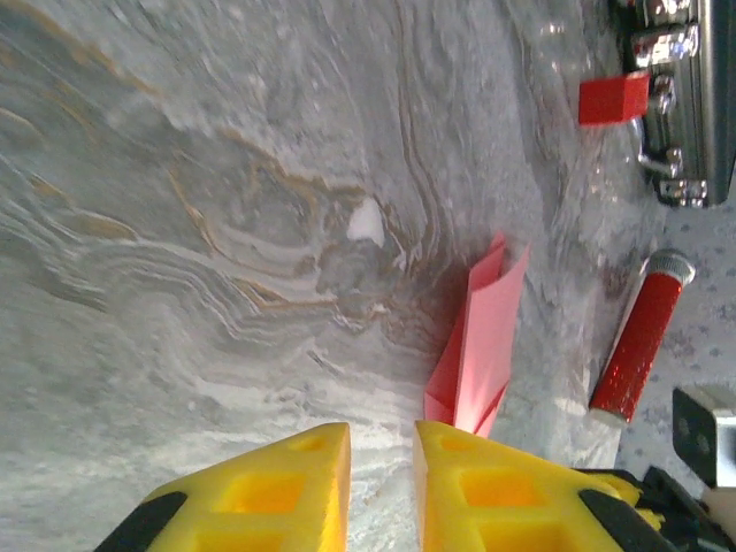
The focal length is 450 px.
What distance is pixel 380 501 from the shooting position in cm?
21.4

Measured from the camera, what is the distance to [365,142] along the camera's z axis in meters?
0.17

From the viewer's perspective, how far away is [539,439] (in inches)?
14.68

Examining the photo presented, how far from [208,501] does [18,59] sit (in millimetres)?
96

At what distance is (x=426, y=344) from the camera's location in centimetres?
22.2

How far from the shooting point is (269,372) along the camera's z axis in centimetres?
15.3

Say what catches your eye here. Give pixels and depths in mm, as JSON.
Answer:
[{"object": "paper", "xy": [489, 332], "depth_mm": 247}]

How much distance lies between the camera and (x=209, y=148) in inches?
4.93

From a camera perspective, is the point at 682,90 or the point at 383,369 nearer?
the point at 383,369

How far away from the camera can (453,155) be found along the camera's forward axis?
0.699 ft

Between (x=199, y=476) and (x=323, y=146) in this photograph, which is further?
(x=323, y=146)

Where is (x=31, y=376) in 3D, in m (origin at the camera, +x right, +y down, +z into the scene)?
(-0.079, 0.023, 0.103)

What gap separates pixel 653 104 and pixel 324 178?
0.34 metres

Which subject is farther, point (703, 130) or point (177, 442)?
point (703, 130)

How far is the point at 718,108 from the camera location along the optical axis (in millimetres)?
367

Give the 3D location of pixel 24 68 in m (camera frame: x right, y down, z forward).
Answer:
(-0.073, -0.043, 0.093)

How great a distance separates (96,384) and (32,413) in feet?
0.04

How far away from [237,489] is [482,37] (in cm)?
22.0
